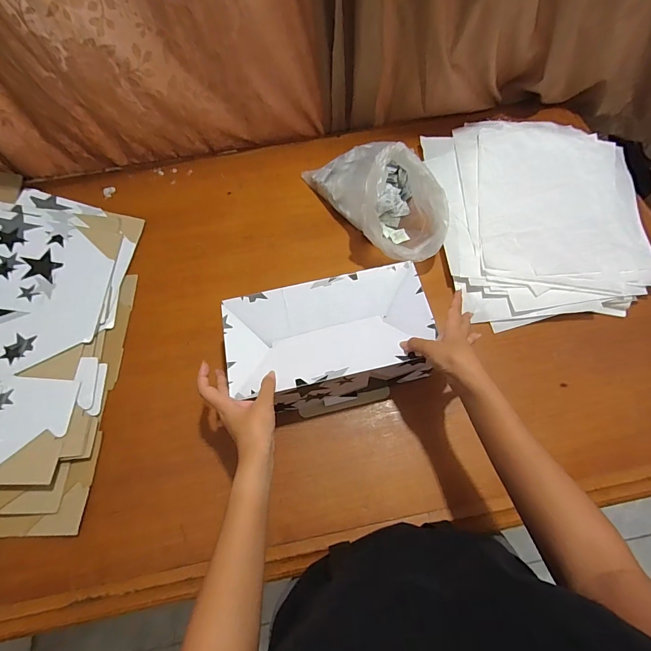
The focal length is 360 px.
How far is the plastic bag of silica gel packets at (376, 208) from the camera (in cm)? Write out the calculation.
Edge pixels: (336, 157), (439, 251)
Physical size: about 24.3 cm
Apparent size = sqrt((439 - 336)^2 + (251 - 157)^2) = 139 px
Distance from the camera = focal length * physical size / apparent size = 360 * 24.3 / 139 = 62.9 cm
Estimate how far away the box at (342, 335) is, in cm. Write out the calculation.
Edge pixels: (226, 363), (434, 320)
Physical size: about 30.5 cm
Apparent size = sqrt((434 - 226)^2 + (363 - 320)^2) = 212 px
Distance from the camera = focal length * physical size / apparent size = 360 * 30.5 / 212 = 51.8 cm
